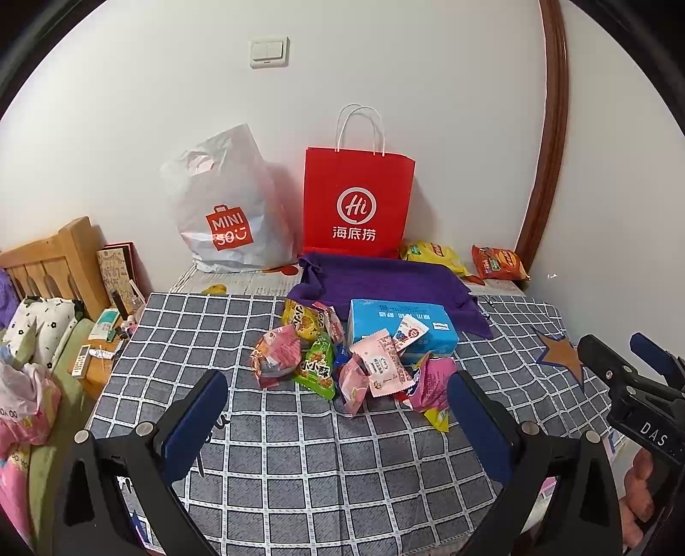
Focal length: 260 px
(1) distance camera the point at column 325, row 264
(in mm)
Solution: Its depth is about 602 millimeters.
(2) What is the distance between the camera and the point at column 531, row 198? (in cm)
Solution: Somewhere near 62.4 centimeters.
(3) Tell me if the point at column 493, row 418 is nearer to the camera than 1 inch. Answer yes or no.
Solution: No.
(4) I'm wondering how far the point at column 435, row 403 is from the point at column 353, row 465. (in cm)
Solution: About 11.6 centimeters apart.
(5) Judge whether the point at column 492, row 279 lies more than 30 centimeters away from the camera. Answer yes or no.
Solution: Yes.
